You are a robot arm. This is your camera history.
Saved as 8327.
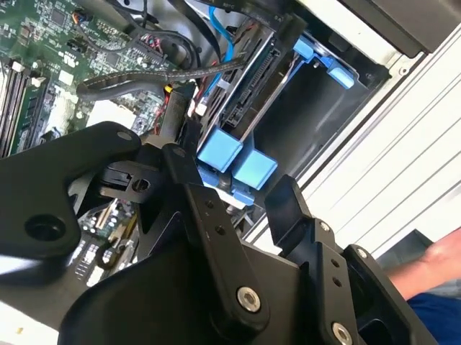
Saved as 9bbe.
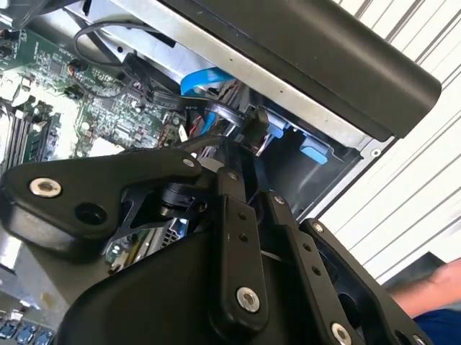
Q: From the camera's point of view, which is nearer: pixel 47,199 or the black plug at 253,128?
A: pixel 47,199
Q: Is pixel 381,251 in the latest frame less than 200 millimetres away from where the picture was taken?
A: no
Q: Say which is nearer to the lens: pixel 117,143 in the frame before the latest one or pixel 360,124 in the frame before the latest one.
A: pixel 117,143 in the frame before the latest one
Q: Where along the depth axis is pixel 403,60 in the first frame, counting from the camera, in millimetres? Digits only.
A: 150
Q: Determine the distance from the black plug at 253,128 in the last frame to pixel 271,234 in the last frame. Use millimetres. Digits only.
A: 49
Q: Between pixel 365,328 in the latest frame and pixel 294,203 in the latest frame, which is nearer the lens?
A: pixel 365,328 in the latest frame
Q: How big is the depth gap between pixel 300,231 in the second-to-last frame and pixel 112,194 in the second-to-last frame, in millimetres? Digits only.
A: 23
